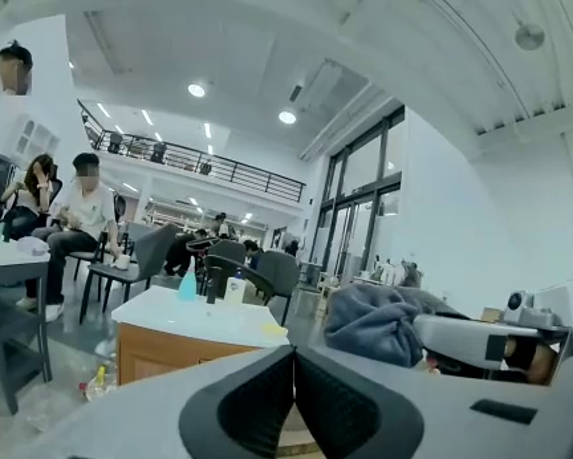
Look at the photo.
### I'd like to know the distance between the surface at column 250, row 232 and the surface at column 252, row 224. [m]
Around 0.27 m.

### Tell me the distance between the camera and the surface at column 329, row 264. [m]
Around 4.93 m.

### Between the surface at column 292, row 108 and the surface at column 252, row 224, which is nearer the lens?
The surface at column 292, row 108.

